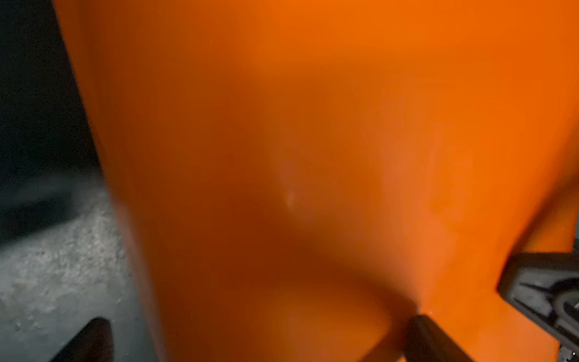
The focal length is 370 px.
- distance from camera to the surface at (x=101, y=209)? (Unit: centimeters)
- In camera coordinates, the surface at (x=101, y=209) has a depth of 12.0 centimeters.
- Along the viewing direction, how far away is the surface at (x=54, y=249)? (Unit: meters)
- The surface at (x=54, y=249) is at a depth of 0.116 meters.
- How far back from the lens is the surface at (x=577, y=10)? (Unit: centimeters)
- The distance from the camera to the surface at (x=577, y=10) is 8.7 centimeters.
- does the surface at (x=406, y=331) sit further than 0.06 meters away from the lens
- Yes.
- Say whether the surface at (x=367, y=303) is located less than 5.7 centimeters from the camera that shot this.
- No.
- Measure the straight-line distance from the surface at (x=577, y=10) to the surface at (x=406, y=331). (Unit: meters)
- The surface at (x=577, y=10) and the surface at (x=406, y=331) are 0.083 meters apart.
